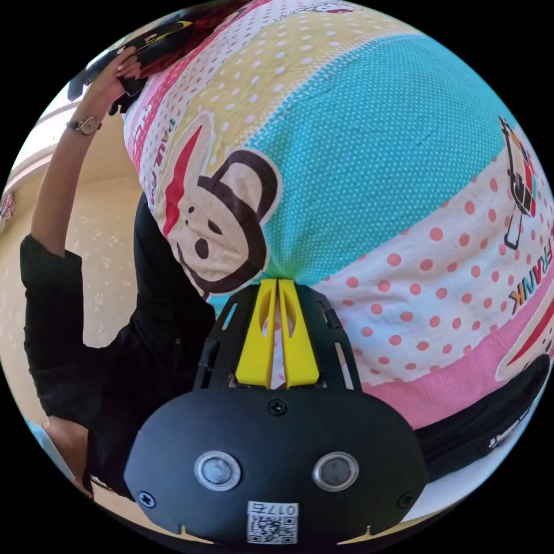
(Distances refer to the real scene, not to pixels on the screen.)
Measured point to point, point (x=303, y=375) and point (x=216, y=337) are 4.6 cm apart.
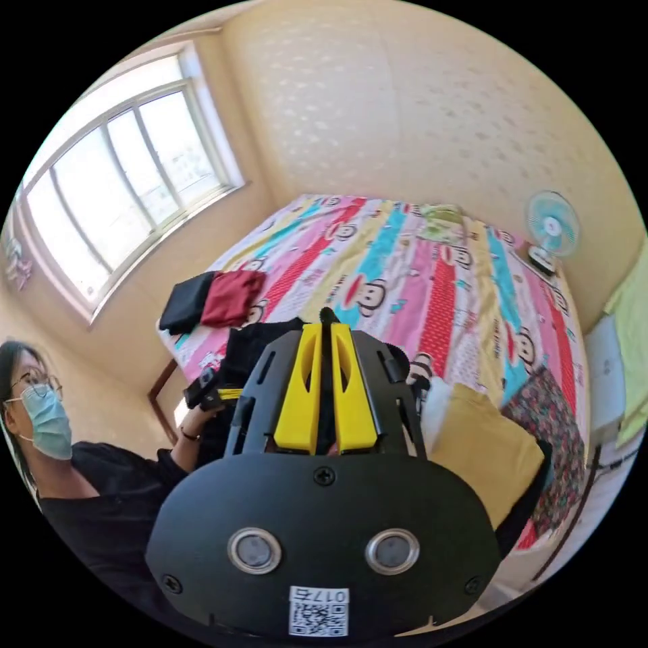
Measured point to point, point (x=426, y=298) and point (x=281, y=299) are 63.7 cm apart.
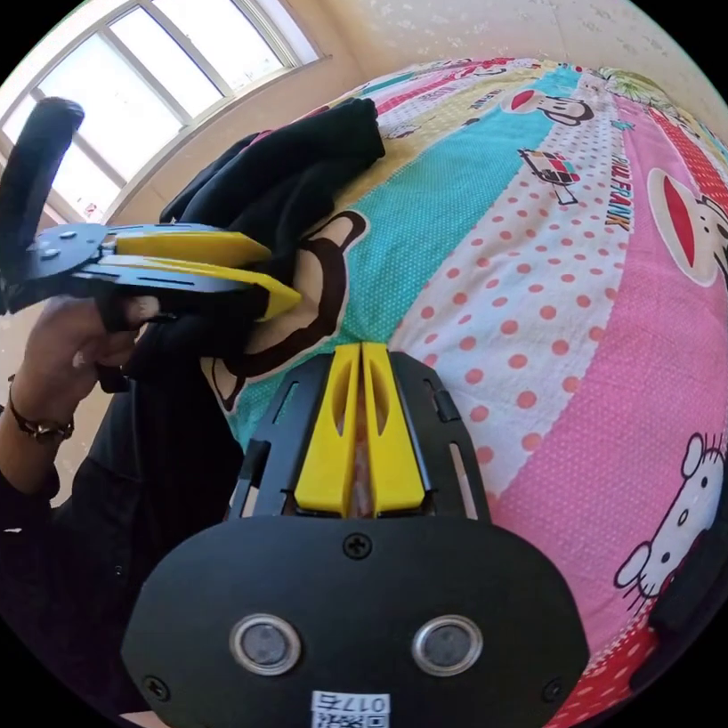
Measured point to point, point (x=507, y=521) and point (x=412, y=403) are 7.3 cm apart.
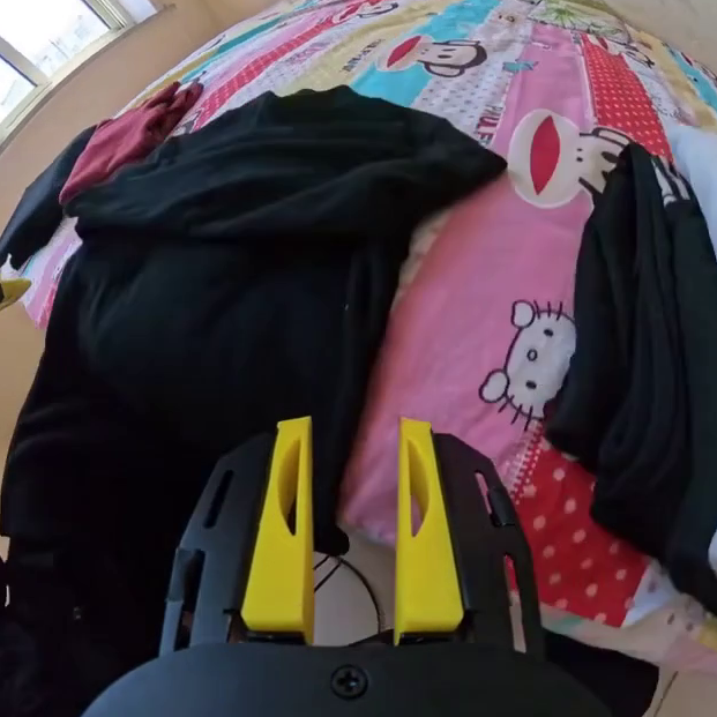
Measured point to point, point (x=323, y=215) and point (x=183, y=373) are 18.6 cm apart.
